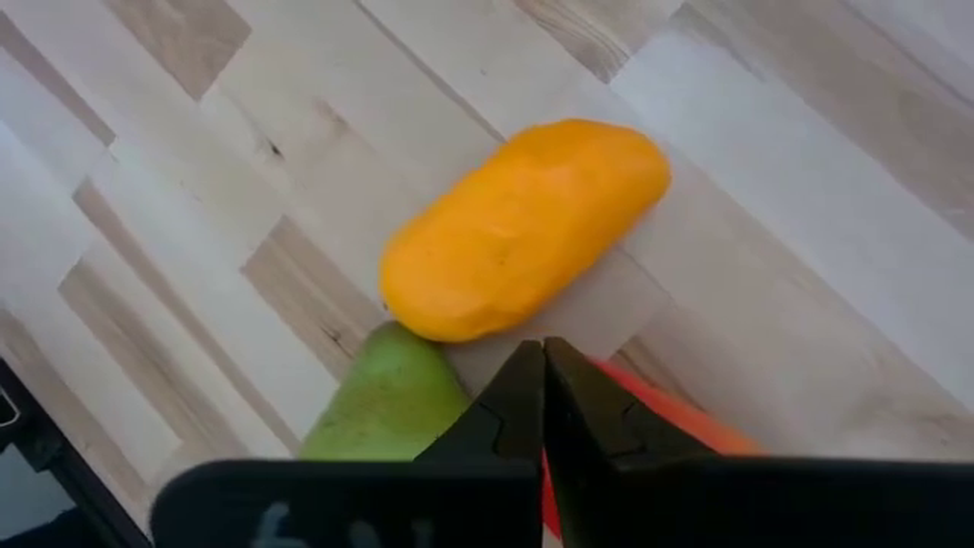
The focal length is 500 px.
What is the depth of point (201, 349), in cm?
24.7
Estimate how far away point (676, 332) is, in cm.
19.7
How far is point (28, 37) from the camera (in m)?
0.266
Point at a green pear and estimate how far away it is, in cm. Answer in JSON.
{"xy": [401, 401], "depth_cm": 17.2}
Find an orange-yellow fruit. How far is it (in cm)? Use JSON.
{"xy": [519, 229], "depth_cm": 16.3}
